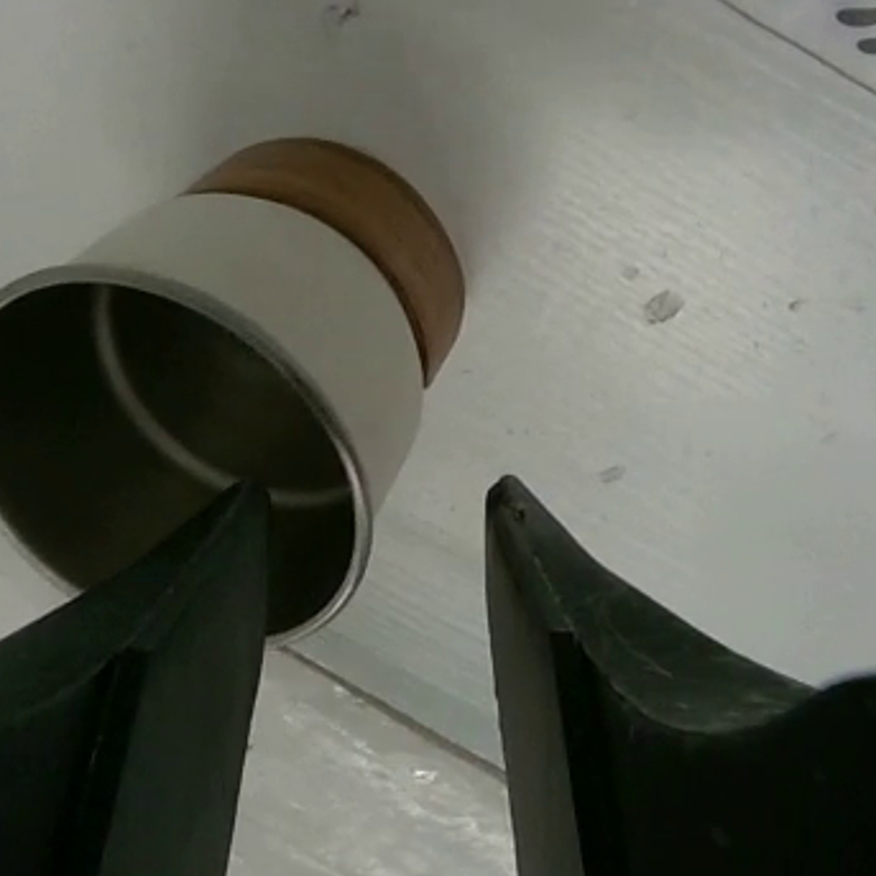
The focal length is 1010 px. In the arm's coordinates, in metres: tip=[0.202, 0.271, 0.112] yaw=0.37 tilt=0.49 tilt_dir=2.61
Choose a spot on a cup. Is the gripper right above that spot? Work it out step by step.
Cup: at (256, 330)
Going straight down, the gripper lands at: (510, 274)
Gap right in the picture ≈ -0.020 m
Gap up in the picture ≈ 0.022 m, ignoring height (the point only appears below the landing spot because of the viewpoint)
Picture right, in the arm's axes = (cos(yaw), sin(yaw)) = (cos(0.37), sin(0.37)) = (0.932, 0.362)
Picture up, in the arm's axes = (-sin(yaw), cos(yaw)) = (-0.362, 0.932)
Move = gap right × picture right + gap up × picture up = -0.020 × (0.932, 0.362) + 0.022 × (-0.362, 0.932) = (-0.027, 0.013) m
Goal = tip + move = (0.202, 0.271) + (-0.027, 0.013) = (0.175, 0.284) m
Length of the move = √((-0.027)² + 0.013²) = 0.030 m
Lined up (within 0.02 m)? 0.030 ≥ 0.02, so no
